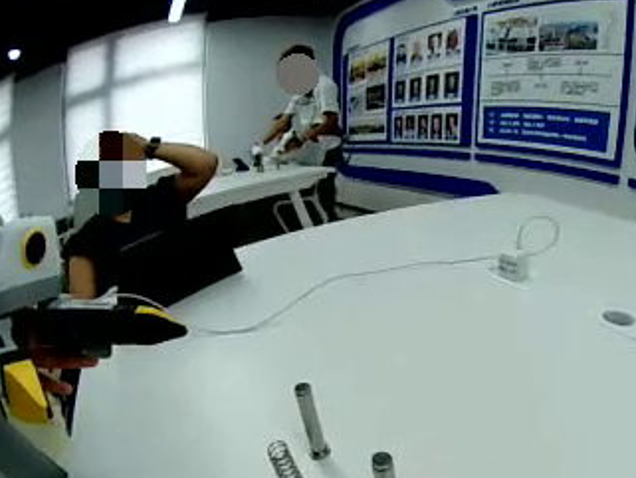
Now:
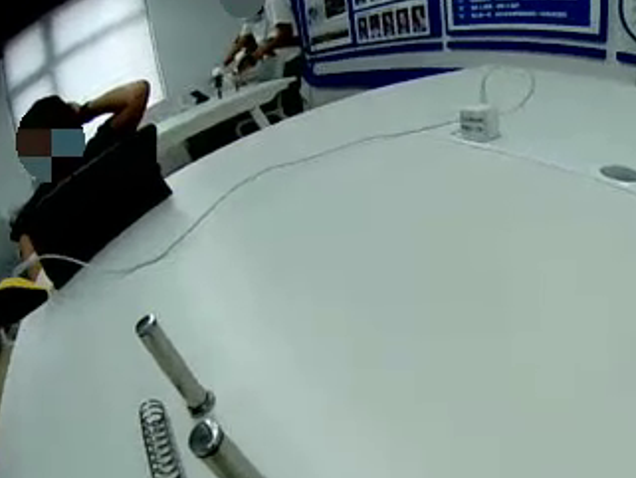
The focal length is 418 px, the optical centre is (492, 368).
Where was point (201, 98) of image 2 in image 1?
[241, 166]
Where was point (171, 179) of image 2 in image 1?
[238, 255]
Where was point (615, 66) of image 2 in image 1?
[625, 192]
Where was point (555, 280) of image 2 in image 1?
[567, 399]
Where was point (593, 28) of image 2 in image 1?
[609, 154]
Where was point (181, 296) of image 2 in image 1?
[274, 365]
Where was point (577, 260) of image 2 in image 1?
[582, 386]
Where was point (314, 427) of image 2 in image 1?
[412, 474]
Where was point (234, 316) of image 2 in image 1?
[337, 394]
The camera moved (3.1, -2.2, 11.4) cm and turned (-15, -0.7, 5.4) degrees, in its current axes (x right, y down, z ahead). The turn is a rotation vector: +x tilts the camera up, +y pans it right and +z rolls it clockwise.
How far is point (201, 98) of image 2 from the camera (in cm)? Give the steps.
In image 1: (241, 166)
Lens distortion: too large to triangulate
Depth ≈ 205.2 cm
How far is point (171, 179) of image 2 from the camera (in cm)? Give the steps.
In image 1: (238, 255)
Lens distortion: too large to triangulate
Depth ≈ 49.7 cm
